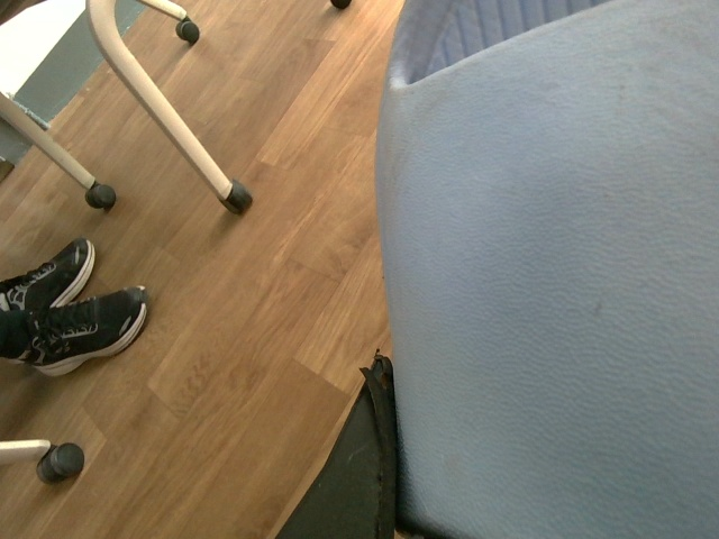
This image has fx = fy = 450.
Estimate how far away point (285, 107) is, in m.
0.901
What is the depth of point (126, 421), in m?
0.726
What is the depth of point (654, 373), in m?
0.065
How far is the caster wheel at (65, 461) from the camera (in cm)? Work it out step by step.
Physical size ≈ 7.2 cm
Endpoints: (37, 467), (83, 458)
Apparent size = √((83 - 37)² + (467 - 458)²) = 47 px
Depth = focal length × physical size / apparent size = 450 × 7.2 / 47 = 68.9 cm
